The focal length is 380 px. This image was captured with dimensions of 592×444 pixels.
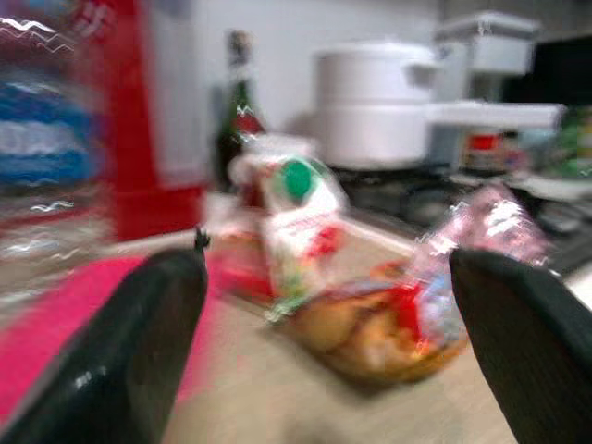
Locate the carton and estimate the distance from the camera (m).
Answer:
(301,217), 0.268 m

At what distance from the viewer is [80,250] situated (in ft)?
0.735

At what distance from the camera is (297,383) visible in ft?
0.646

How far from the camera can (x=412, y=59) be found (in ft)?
1.688

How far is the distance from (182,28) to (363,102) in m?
0.257

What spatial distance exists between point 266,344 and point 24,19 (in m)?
0.217

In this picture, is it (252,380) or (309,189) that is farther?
(309,189)

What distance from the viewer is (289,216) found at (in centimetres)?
26.2

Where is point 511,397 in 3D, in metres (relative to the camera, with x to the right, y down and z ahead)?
(0.042, 0.035, 0.074)

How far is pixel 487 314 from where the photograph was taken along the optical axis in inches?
3.20

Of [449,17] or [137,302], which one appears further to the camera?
[449,17]

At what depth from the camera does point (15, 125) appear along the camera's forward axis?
0.607 ft

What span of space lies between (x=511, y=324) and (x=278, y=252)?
0.614 feet

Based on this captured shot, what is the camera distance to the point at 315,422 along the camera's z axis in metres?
0.174

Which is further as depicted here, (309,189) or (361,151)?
(361,151)

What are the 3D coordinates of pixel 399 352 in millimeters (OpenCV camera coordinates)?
(45, 60, 171)

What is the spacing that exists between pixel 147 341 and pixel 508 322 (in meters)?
0.067

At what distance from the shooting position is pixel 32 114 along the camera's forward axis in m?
0.188
